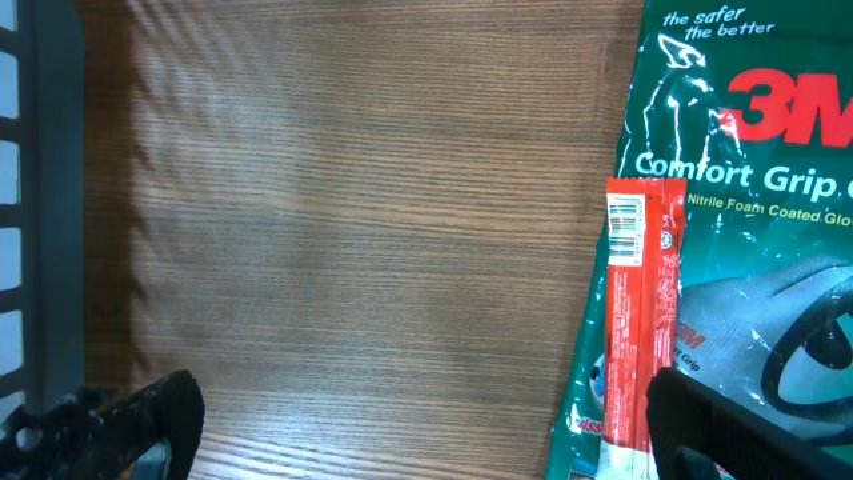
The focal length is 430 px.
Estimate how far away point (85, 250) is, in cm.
23.7
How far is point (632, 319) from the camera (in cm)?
19.3
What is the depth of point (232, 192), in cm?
22.7
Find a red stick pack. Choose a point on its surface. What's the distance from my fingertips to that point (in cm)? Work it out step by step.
Where the fingertips would meet: pixel (423, 394), depth: about 9.5 cm
Red stick pack: pixel (644, 199), depth: about 19.1 cm
Ahead = object depth - fingertip depth = 19.1 - 9.5 = 9.6 cm
Right of the fingertips: about 9.7 cm
Down from the fingertips: about -5.2 cm
Total distance = sqrt(ahead^2 + right^2 + down^2) = sqrt(9.6^2 + 9.7^2 + (-5.2)^2) = 14.6 cm
